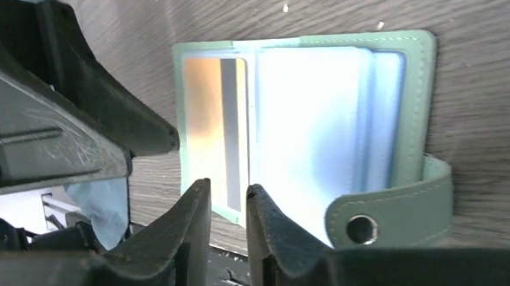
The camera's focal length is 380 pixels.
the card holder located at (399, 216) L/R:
right
